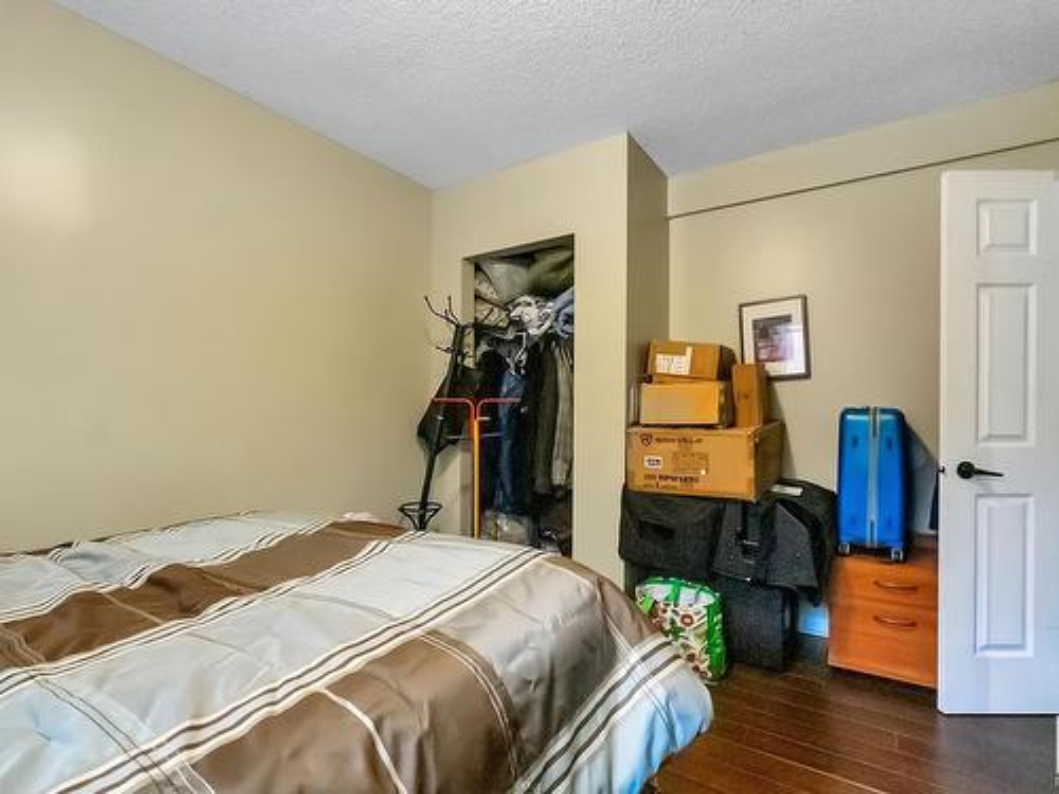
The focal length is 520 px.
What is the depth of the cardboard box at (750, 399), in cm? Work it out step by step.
Edge pixels: (749, 363), (752, 427)
True size ≈ 29.8 cm
Size in the image = √((752 - 749)² + (427 - 363)²) = 64 px
Distance from the camera = focal length × true size / size in the image = 520 × 29.8 / 64 = 242.1 cm
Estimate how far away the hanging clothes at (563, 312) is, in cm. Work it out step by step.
Edge pixels: (569, 287), (568, 338)
True size ≈ 27.5 cm
Size in the image = √((569 - 568)² + (338 - 287)²) = 51 px
Distance from the camera = focal length × true size / size in the image = 520 × 27.5 / 51 = 280.4 cm
